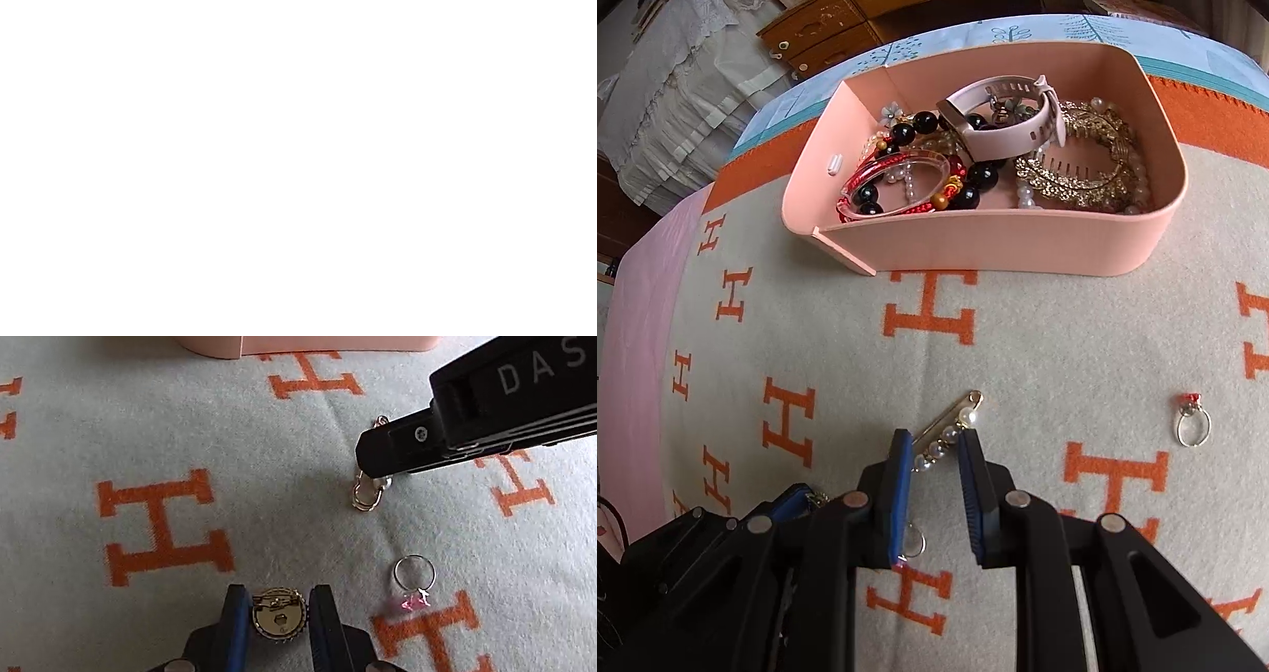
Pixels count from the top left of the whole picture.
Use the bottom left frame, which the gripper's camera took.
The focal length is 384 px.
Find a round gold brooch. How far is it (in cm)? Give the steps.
Pixel: (279, 620)
Edge pixels: (279, 587), (279, 641)
Size in pixels = 641 − 587 = 54 px
True size ≈ 1.9 cm
Depth = focal length × true size / size in pixels = 384 × 1.9 / 54 = 13.5 cm
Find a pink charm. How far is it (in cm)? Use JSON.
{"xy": [414, 582], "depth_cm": 14.0}
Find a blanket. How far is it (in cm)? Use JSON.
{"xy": [24, 478], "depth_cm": 14.2}
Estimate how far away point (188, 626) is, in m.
0.124
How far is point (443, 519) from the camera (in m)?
0.156
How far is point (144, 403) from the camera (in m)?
0.167
